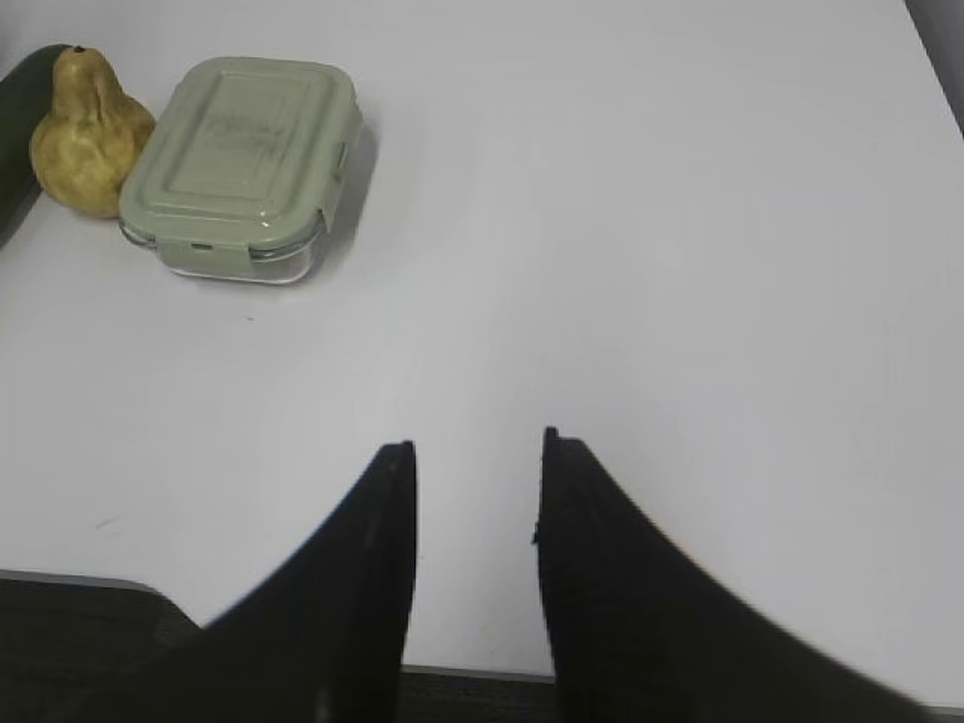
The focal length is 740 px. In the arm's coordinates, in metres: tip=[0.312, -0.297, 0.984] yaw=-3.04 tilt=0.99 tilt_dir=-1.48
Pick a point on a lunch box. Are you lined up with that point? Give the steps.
Lunch box: at (241, 163)
Going straight down, the gripper lands at: (455, 681)
Gap right in the image ≈ -0.112 m
Gap up in the image ≈ 0.238 m
Image right, in the arm's axes = (cos(yaw), sin(yaw)) = (cos(-3.04), sin(-3.04)) = (-0.995, -0.101)
Image up, in the arm's axes = (-sin(yaw), cos(yaw)) = (0.101, -0.995)
Move = gap right × image right + gap up × image up = -0.112 × (-0.995, -0.101) + 0.238 × (0.101, -0.995) = (0.135, -0.225) m
Goal = tip + move = (0.312, -0.297) + (0.135, -0.225) = (0.447, -0.522) m
Length of the move = √(0.135² + (-0.225)²) = 0.262 m
Lined up (within 0.02 m)? 0.262 ≥ 0.02, so no
